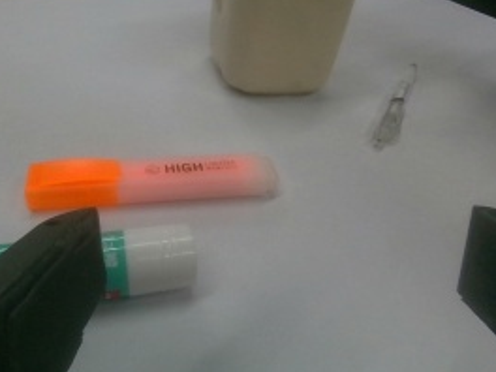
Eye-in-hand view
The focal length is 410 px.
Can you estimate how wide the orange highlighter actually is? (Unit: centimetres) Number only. 2.1
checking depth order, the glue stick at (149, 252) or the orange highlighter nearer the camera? glue stick
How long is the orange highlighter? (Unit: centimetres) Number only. 11.9
